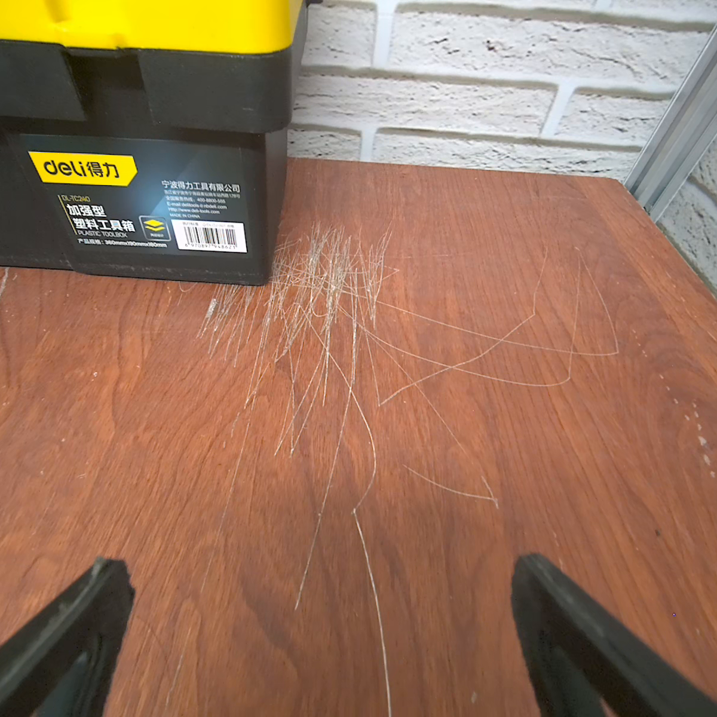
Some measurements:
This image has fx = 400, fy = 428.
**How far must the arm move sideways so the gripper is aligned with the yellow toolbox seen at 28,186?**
0.169 m to the left

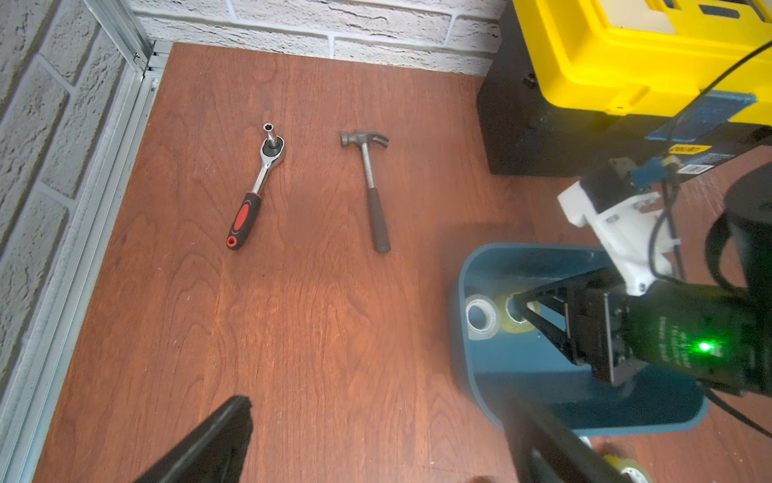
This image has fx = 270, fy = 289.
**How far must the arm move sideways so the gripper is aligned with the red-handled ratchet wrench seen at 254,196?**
0.151 m to the left

